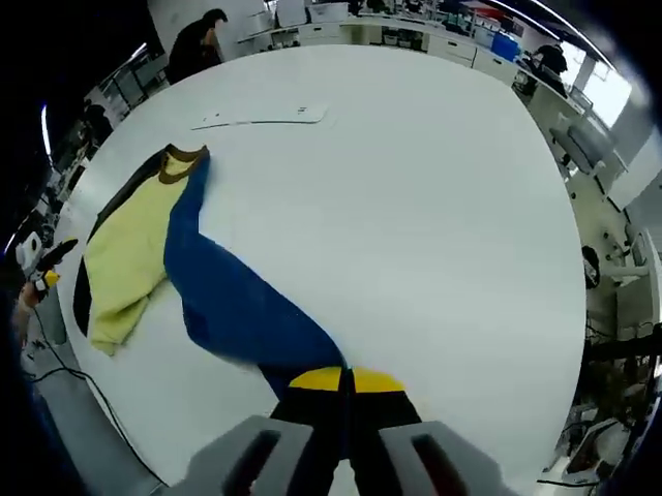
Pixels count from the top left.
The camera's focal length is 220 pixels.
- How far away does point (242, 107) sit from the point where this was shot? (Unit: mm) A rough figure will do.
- 310 mm
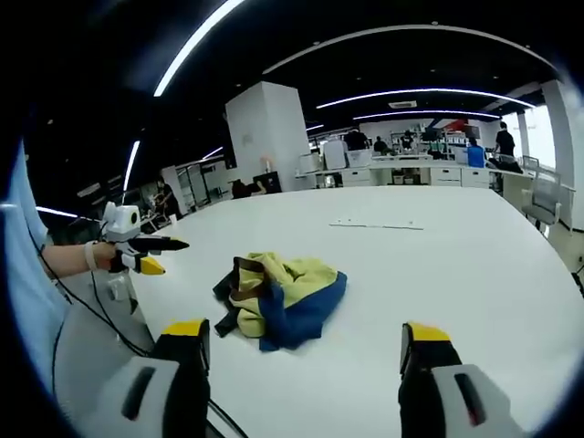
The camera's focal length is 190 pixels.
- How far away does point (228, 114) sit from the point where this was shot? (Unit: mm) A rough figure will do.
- 2826 mm
